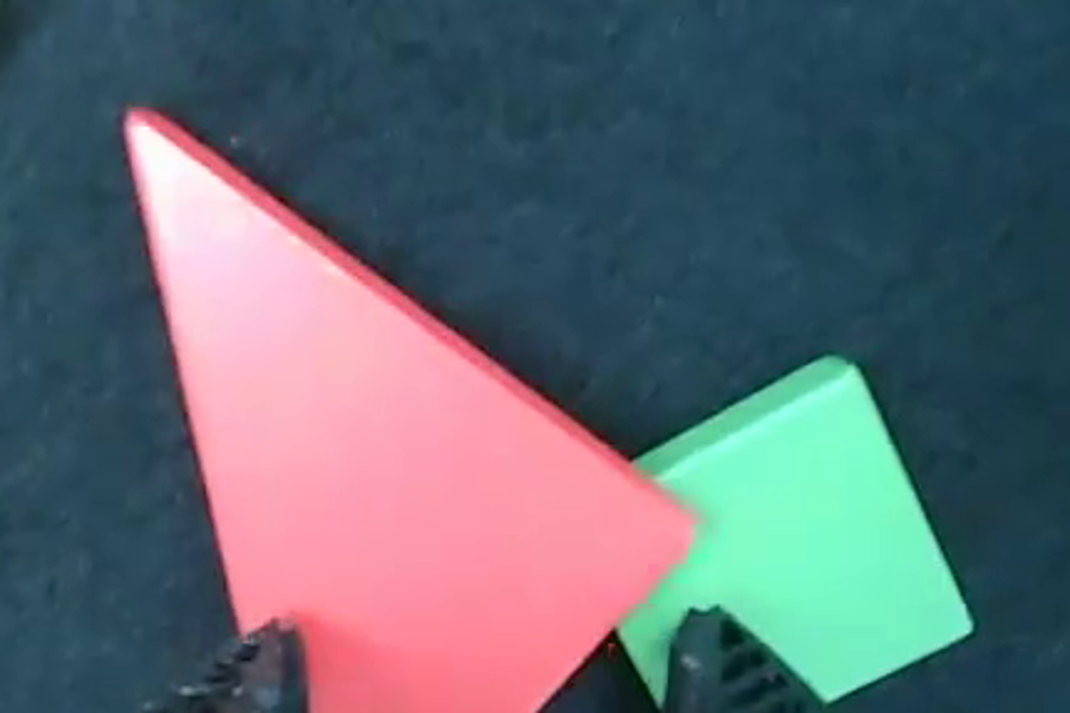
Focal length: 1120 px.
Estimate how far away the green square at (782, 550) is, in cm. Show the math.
Physical size ≈ 3.5 cm
Edge pixels: (618, 630), (911, 489)
Apparent size = sqrt((911 - 618)^2 + (630 - 489)^2) = 325 px
Depth = focal length * physical size / apparent size = 1120 * 3.5 / 325 = 12.1 cm
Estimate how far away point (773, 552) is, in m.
0.124
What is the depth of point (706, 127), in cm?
11.6
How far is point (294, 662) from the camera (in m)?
0.118
